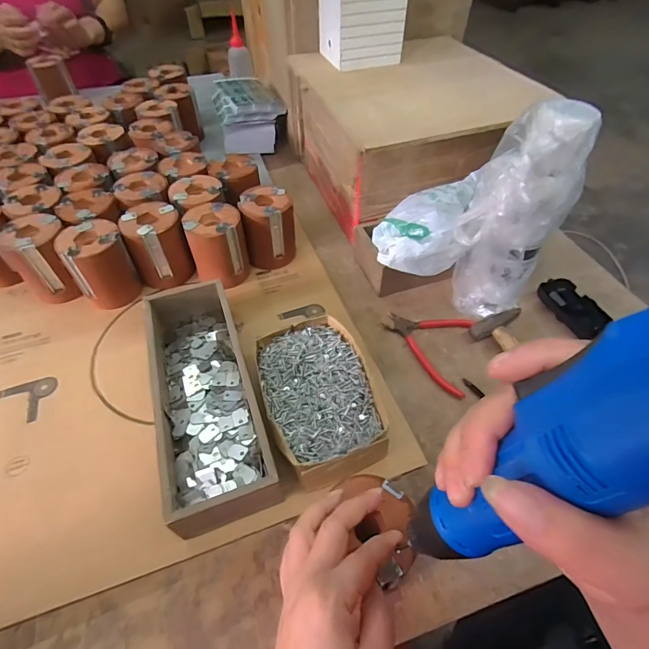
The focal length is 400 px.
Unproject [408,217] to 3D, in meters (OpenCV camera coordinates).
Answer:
(0.115, -0.148, 0.548)

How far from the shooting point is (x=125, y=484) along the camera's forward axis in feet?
1.36

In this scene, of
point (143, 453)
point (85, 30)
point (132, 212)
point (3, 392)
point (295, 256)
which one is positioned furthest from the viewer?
point (85, 30)

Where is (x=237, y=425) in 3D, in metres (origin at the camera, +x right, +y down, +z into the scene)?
(-0.090, 0.104, 0.411)

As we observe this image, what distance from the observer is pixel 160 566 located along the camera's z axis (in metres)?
0.38

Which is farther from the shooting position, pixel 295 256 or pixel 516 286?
pixel 295 256

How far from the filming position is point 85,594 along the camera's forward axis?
0.36 metres

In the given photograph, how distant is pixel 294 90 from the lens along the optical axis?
2.435ft

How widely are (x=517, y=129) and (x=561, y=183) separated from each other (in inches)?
3.12

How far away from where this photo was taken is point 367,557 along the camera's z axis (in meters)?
0.25

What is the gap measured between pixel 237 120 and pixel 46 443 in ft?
2.19

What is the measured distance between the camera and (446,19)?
706mm

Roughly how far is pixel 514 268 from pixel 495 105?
8.66 inches

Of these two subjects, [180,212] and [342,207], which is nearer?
[180,212]

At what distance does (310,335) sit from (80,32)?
1102mm

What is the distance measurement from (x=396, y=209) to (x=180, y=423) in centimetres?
40.1

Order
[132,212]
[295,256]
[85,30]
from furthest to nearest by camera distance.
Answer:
[85,30]
[295,256]
[132,212]

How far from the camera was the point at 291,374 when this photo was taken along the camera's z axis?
1.482 feet

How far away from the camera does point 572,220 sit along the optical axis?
71.67 inches

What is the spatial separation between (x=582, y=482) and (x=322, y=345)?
358mm

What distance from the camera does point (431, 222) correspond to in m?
0.53

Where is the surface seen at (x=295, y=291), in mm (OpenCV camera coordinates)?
(-44, -50, 594)

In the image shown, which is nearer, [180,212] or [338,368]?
[338,368]
